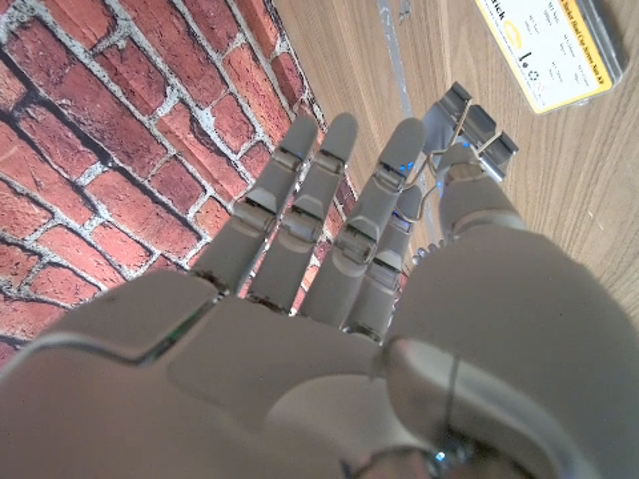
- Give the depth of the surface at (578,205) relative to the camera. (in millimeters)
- 297 mm, roughly.
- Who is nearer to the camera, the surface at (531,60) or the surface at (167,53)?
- The surface at (531,60) is closer.
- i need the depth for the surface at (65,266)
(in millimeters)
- Maybe 518 mm.
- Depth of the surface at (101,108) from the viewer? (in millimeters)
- Approximately 405 mm.
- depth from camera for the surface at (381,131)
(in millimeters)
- Its depth is about 509 mm.
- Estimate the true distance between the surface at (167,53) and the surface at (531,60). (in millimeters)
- Roughly 445 mm in a straight line.
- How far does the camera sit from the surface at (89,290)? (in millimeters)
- Approximately 556 mm.
